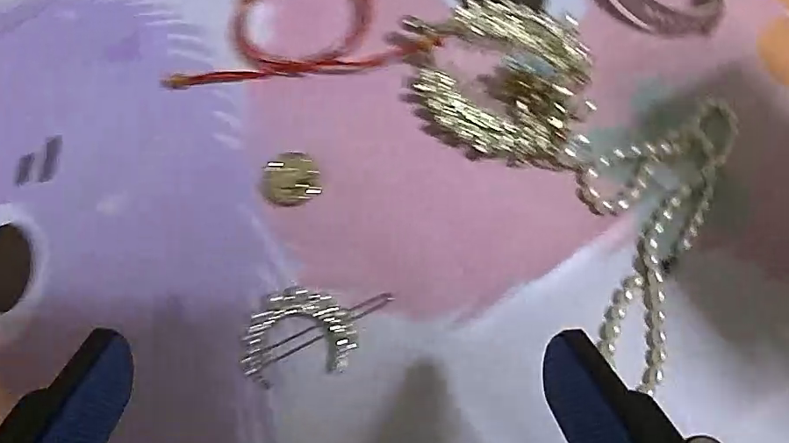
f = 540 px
> in the frame, does the gold ornate brooch sit left or right of the silver comb-shaped hair clip?
right
> Which way must the small gold coin charm move to reach the gold ornate brooch, left or right?
right
> Is the small gold coin charm wider than 2in across?
no
